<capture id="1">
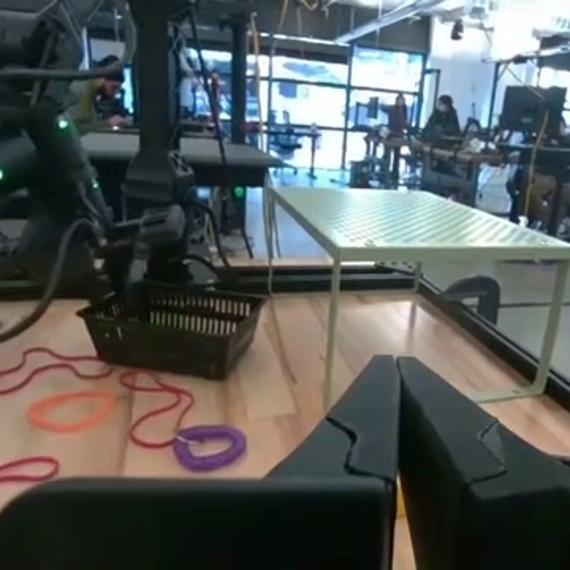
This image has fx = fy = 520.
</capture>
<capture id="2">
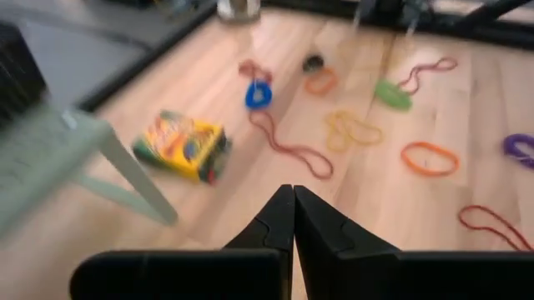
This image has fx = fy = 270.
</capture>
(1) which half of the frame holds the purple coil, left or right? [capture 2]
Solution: Right.
